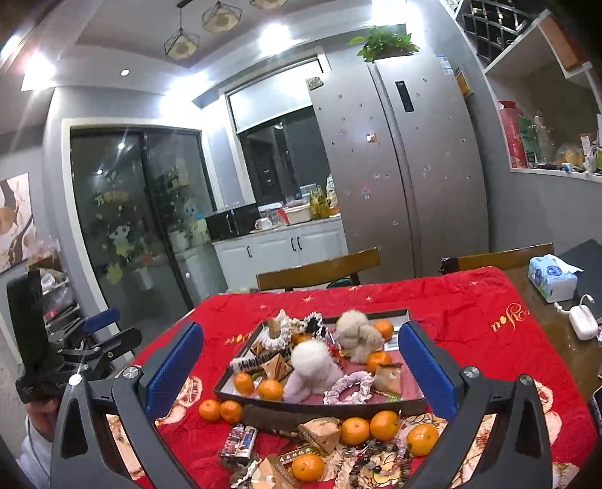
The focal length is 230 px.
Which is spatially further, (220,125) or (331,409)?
(220,125)

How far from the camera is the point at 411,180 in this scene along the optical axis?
110.7 cm

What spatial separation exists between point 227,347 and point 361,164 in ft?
3.657

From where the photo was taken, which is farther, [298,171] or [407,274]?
[298,171]

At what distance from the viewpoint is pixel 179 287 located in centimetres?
190.9

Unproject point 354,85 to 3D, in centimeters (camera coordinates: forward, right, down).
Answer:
(102.3, 30.4, -95.8)

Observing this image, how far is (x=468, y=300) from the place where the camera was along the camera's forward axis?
397 millimetres

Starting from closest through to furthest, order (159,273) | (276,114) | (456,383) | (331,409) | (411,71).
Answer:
(456,383) → (331,409) → (411,71) → (159,273) → (276,114)

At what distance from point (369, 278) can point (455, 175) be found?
0.816 m

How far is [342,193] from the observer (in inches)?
50.11

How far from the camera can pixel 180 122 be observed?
74.44 inches

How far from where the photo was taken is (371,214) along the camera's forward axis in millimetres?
1255

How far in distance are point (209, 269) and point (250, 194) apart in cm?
90.6

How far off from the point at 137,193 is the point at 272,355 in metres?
1.882

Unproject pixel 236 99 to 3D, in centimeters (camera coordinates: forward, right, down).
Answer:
(206.0, -69.5, -171.1)

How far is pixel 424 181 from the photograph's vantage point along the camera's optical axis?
42.64 inches

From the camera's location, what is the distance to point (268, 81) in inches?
74.47
